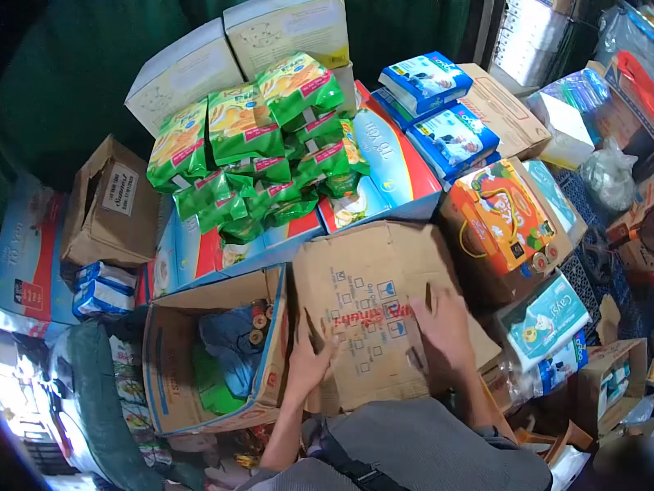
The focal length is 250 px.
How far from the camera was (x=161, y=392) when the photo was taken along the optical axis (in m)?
0.494

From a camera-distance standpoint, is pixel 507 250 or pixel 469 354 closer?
pixel 469 354

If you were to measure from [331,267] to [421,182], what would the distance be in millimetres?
288

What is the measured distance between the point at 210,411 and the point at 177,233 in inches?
22.38

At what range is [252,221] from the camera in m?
0.545

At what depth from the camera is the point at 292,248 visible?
0.595m

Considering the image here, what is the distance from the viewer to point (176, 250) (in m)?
0.629

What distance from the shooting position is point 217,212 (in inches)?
17.57

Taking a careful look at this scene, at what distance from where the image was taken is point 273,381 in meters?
0.463

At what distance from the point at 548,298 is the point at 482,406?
16.70 inches

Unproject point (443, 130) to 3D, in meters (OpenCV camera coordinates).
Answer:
(0.306, -0.310, 0.567)

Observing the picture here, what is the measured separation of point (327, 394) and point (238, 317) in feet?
1.508

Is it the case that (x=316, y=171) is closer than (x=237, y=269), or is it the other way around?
(x=316, y=171)

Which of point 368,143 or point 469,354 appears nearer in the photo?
point 469,354

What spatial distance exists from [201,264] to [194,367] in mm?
368

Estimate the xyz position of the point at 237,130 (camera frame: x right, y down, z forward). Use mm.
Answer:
(-135, -168, 327)

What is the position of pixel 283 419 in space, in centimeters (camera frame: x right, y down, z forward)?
(-8.8, 32.1, 38.1)

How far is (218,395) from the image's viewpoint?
2.142 ft

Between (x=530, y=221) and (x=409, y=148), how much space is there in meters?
0.361

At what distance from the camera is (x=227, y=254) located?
583 millimetres

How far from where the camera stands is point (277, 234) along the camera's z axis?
0.585m
